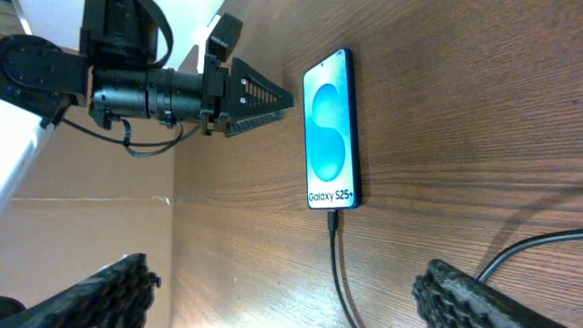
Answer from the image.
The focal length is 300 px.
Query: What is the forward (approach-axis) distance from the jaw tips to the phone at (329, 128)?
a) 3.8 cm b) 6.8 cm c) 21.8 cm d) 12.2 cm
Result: c)
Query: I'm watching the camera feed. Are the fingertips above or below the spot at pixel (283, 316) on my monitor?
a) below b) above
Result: b)
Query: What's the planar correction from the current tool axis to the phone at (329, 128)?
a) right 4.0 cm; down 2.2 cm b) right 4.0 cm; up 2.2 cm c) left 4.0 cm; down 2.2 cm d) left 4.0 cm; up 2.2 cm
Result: a)
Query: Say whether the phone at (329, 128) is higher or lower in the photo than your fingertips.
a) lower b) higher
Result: b)
